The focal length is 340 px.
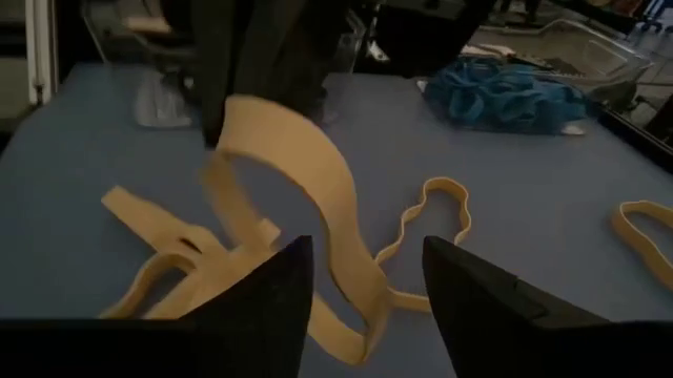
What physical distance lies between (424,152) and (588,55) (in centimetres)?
33.3

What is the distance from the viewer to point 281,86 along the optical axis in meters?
0.120

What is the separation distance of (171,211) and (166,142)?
3.86 inches

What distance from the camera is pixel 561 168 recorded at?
40.3 cm

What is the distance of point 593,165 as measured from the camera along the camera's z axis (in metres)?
0.420

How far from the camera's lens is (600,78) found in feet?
1.580

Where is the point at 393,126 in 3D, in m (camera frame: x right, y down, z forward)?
(0.066, -0.080, 0.421)

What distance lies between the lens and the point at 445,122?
445 millimetres

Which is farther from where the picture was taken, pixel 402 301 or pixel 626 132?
pixel 626 132

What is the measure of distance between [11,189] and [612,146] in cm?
66.3

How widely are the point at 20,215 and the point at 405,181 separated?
315mm

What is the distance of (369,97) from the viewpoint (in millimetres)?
471

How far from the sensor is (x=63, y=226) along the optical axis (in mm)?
247

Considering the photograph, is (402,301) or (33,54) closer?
(402,301)

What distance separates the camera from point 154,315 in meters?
0.190

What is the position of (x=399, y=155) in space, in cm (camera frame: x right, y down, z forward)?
(6.5, -3.9, 37.6)

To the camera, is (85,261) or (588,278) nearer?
(85,261)
